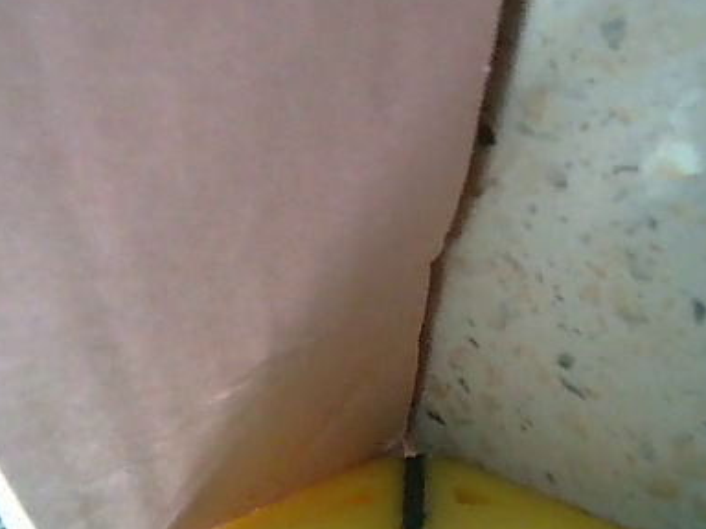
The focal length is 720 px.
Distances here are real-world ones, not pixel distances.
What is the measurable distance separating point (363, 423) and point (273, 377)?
0.02 metres

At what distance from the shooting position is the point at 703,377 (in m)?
0.05

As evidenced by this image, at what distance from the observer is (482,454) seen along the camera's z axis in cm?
8.3

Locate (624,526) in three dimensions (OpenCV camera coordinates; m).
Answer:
(0.026, 0.025, 0.069)

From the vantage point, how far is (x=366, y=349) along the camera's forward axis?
74 millimetres

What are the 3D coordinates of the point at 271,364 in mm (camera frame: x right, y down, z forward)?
(-7, 9, 65)

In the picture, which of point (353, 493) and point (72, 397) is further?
point (353, 493)

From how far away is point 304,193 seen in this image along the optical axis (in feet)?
0.18

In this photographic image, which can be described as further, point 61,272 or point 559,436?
point 559,436

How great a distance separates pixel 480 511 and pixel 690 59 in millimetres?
51

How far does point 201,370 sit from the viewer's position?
0.199 feet

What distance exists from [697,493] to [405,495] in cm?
3.1

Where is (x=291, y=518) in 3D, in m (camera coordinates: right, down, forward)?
(-0.006, 0.026, 0.075)

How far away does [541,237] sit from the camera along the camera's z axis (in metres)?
0.06

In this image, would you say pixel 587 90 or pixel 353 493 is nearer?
pixel 587 90

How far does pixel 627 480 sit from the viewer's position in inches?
2.60

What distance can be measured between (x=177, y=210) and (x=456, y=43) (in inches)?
0.92

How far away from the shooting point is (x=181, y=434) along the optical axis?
0.06 m

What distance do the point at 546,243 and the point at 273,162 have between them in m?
0.02

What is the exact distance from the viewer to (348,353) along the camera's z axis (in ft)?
0.24

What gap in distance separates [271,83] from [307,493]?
5.1cm
